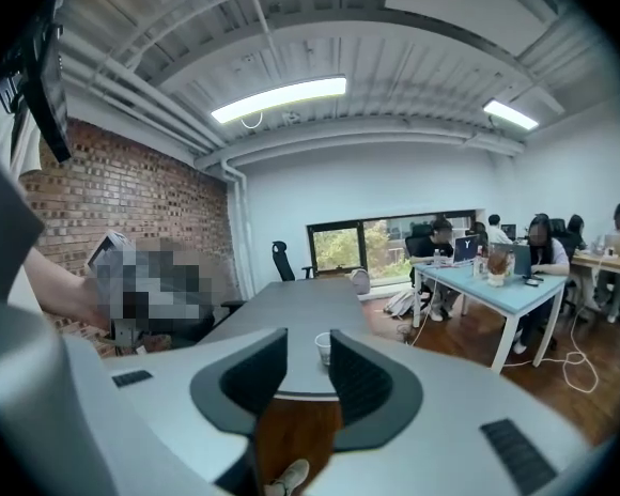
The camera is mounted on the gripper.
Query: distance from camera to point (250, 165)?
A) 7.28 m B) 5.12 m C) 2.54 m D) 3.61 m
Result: C)
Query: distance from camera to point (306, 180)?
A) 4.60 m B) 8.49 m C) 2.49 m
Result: C)
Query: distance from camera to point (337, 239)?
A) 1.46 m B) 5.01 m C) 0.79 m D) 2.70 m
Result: D)
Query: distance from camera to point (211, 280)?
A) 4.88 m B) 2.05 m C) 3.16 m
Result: B)
